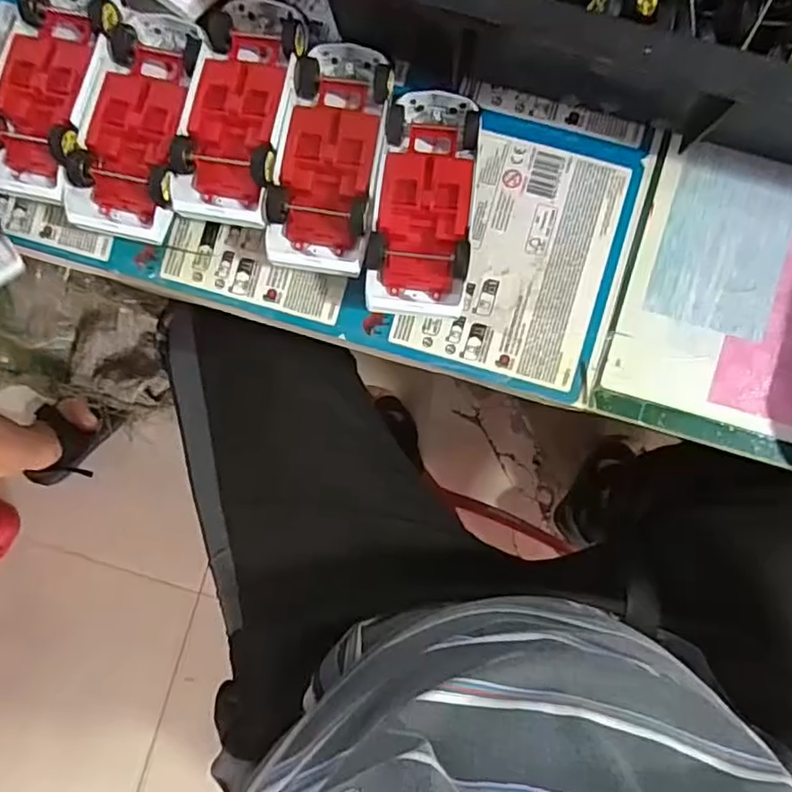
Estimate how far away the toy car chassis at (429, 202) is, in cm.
34.0
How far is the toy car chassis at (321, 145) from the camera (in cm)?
34.2
